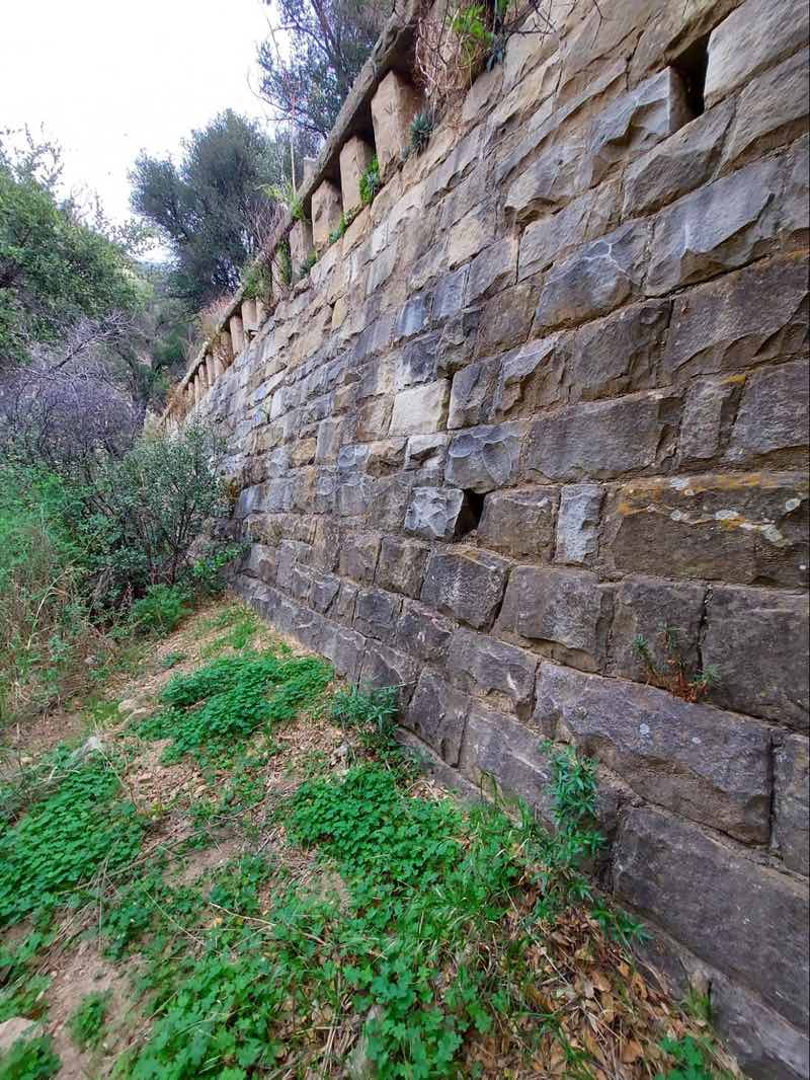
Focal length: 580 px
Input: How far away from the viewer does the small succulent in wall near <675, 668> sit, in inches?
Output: 55.1in
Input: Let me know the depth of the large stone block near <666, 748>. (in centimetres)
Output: 139.7cm
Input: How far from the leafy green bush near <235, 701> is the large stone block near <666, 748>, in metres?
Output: 1.935m
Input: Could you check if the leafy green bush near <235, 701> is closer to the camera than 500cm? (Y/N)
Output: Y
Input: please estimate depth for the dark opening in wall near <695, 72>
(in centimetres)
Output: 155.0cm
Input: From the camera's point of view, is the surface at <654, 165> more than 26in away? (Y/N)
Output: Y
